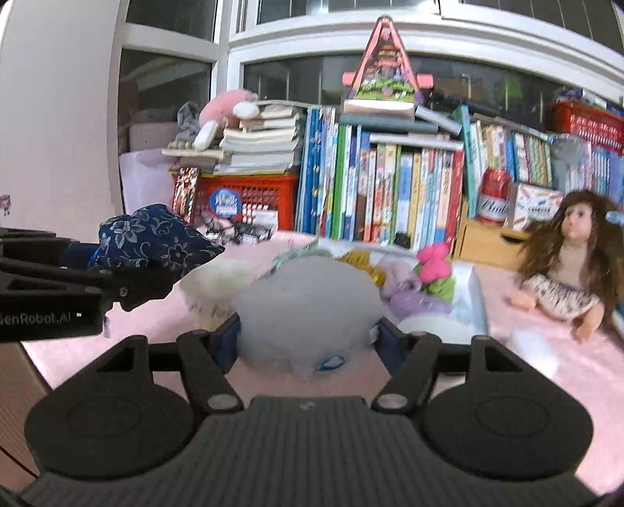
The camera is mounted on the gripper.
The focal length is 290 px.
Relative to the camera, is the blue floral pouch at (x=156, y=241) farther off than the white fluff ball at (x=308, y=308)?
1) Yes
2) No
1
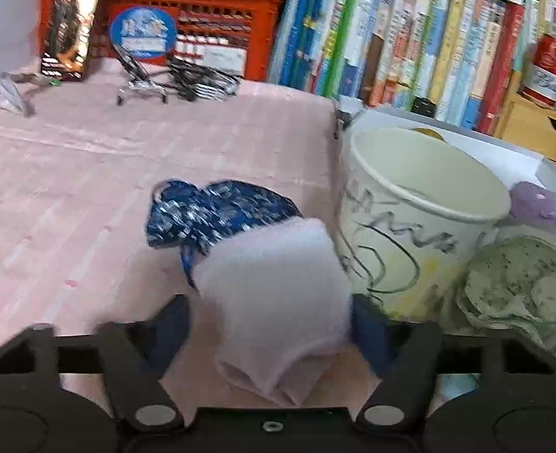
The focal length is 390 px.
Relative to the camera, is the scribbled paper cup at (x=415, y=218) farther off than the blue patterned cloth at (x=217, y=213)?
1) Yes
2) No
2
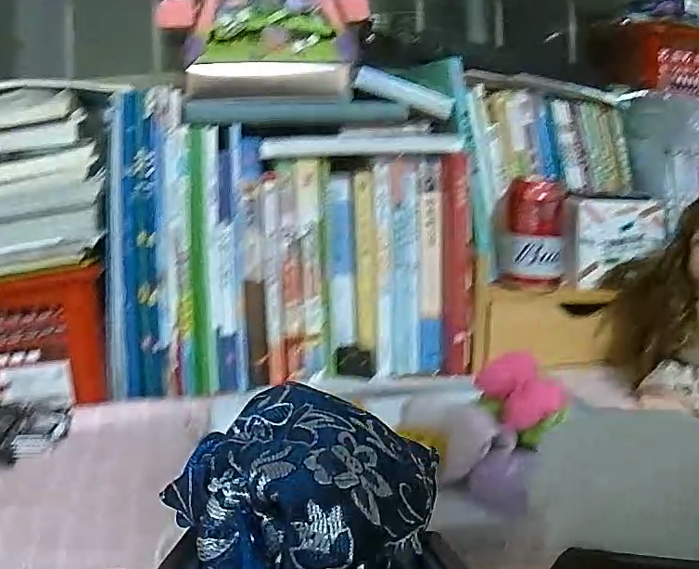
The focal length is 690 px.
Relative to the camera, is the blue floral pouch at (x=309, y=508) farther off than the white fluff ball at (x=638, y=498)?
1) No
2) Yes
1
